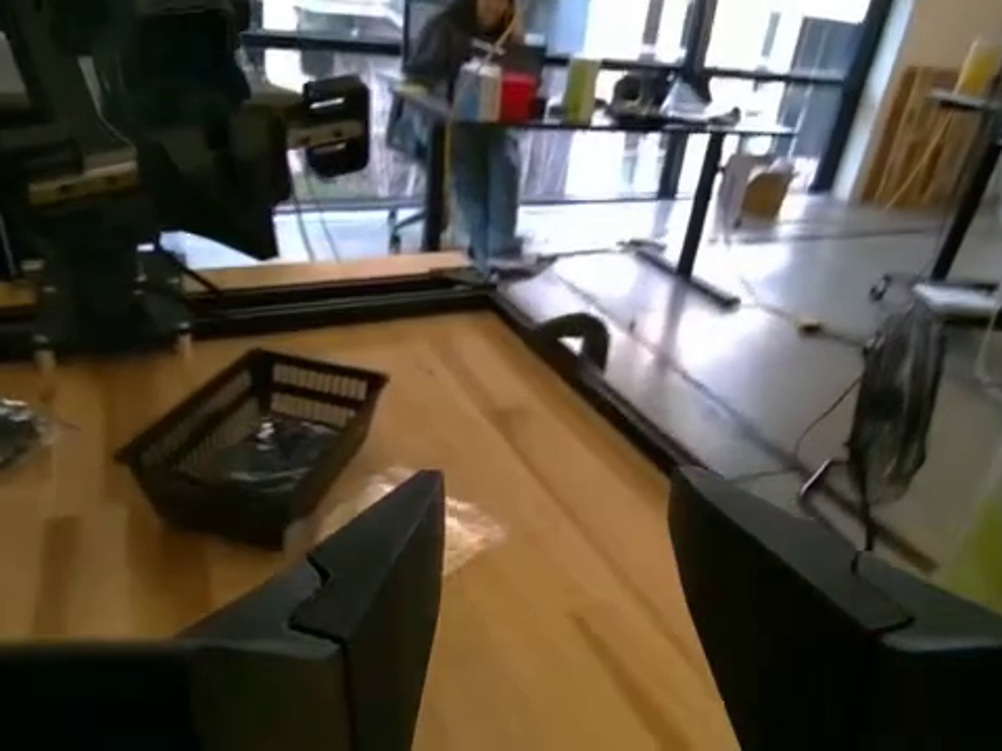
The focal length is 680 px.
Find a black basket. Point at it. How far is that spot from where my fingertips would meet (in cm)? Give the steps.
Where the fingertips would meet: at (570, 491), depth ≈ 10.9 cm
Black basket: at (274, 384), depth ≈ 51.5 cm
Ahead = object depth - fingertip depth = 51.5 - 10.9 = 40.6 cm
Right of the fingertips ≈ -18.5 cm
Down from the fingertips ≈ -1.1 cm
Total distance = √(ahead² + right² + down²) = √(40.6² + (-18.5)² + (-1.1)²) = 44.6 cm
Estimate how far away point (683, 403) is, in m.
2.277
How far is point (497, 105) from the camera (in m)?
2.179
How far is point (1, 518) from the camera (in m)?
0.404
